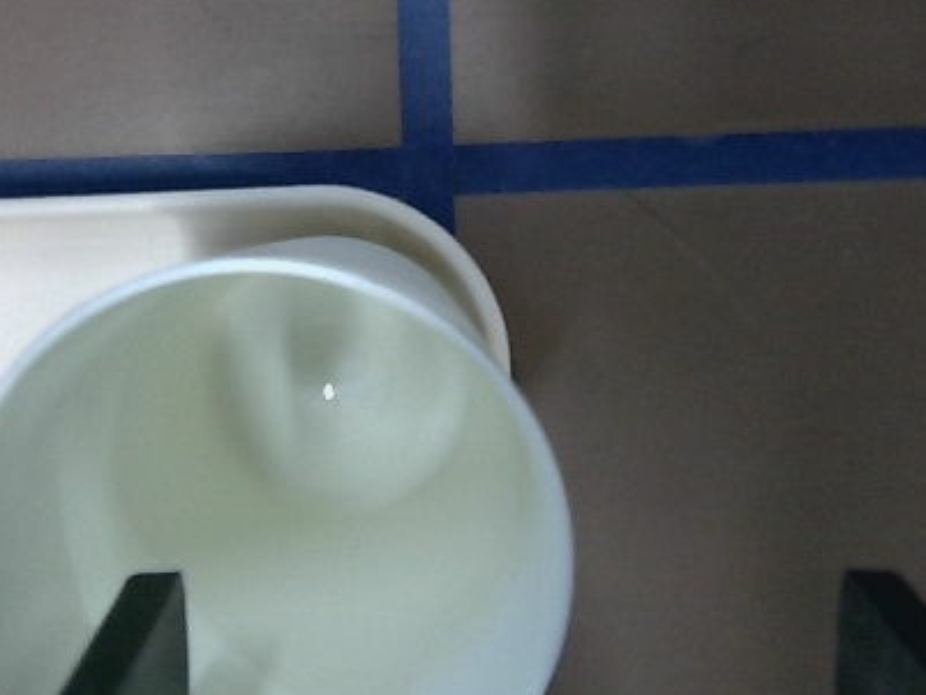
Prompt: Need the left-right offset of the cup seen at [282, 423] wrt the fingertips.
Response: Left by 4.4 cm.

Prompt: Advance the TCP 2 cm along its approach direction: would it remain short of the cup seen at [282, 423]? (yes/no)
Response: Yes.

Prompt: How far should the fingers shift up or down, in the wrist frame, to be in line with the cup seen at [282, 423]?
Response: Up by 1.0 cm.

